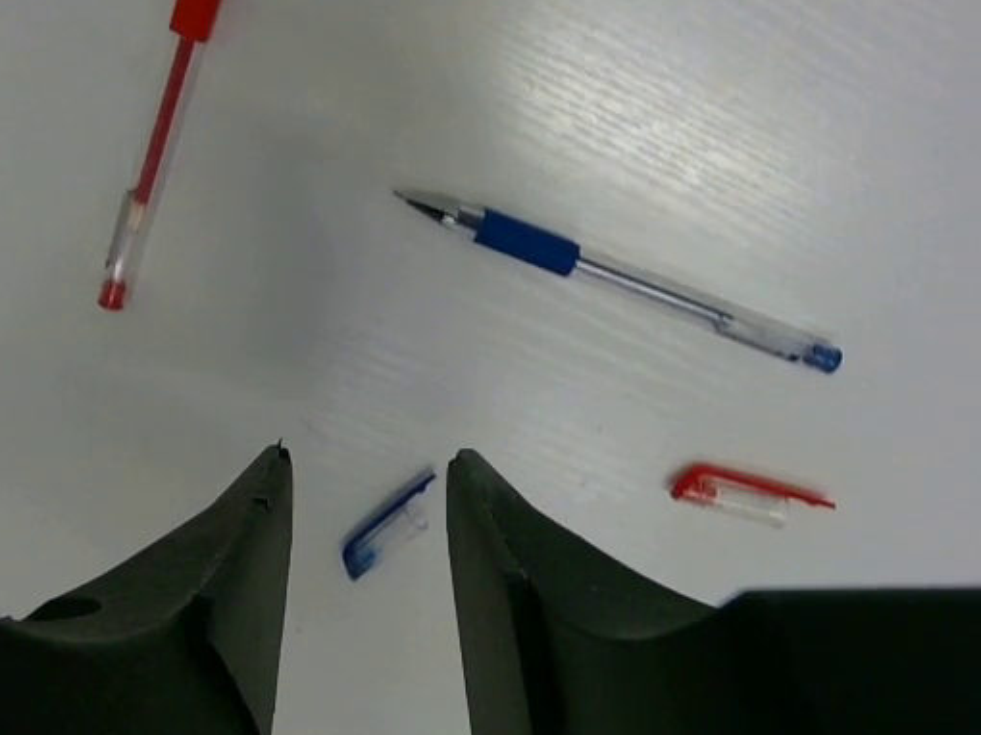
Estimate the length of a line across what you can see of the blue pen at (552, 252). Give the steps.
True size ≈ 14.0 cm
Edges: (395, 192), (840, 363)
Size in pixels = sqrt((840 - 395)^2 + (363 - 192)^2) = 477 px
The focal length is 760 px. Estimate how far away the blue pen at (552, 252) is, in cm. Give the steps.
Distance from the camera = focal length * true size / size in pixels = 760 * 14.0 / 477 = 22.3 cm
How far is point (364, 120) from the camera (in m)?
0.210
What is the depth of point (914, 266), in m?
0.213
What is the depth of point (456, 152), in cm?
21.1
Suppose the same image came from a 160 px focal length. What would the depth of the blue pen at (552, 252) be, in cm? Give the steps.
Distance from the camera = focal length * true size / size in pixels = 160 * 14.0 / 477 = 4.7 cm
